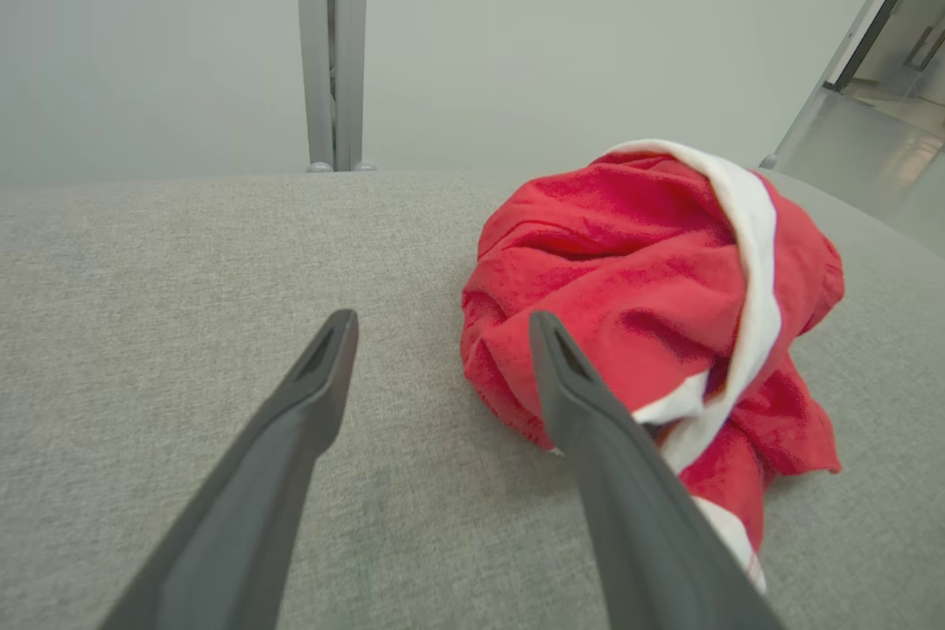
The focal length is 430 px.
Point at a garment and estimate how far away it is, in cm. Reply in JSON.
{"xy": [739, 256], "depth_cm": 13.4}
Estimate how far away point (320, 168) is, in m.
0.603
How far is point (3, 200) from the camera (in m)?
0.255
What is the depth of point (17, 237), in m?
0.222
